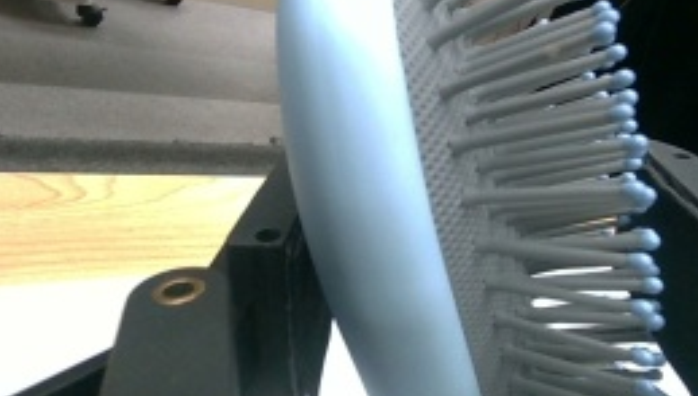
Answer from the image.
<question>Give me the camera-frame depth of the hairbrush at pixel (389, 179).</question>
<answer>Roughly 68mm.</answer>
